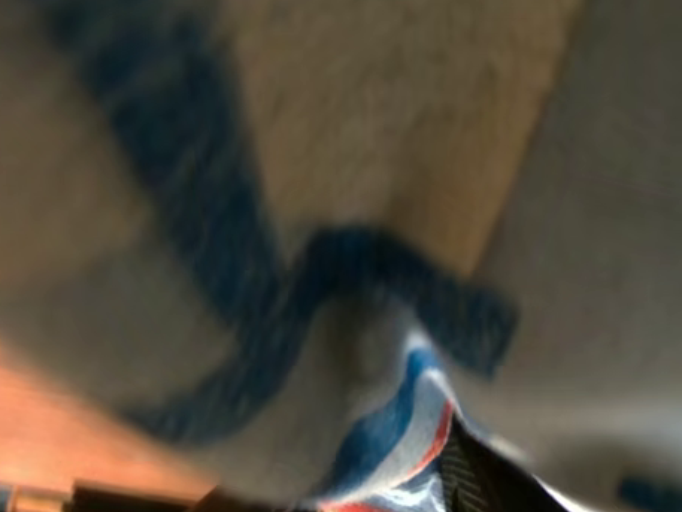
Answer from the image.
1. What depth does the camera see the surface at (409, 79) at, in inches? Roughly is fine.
2 in
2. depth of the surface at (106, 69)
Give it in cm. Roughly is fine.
7 cm
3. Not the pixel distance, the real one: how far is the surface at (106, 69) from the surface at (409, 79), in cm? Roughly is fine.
4 cm
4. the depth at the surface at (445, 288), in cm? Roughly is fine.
9 cm
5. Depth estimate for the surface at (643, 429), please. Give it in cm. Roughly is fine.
10 cm
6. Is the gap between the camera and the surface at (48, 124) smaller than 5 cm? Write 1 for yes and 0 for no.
0
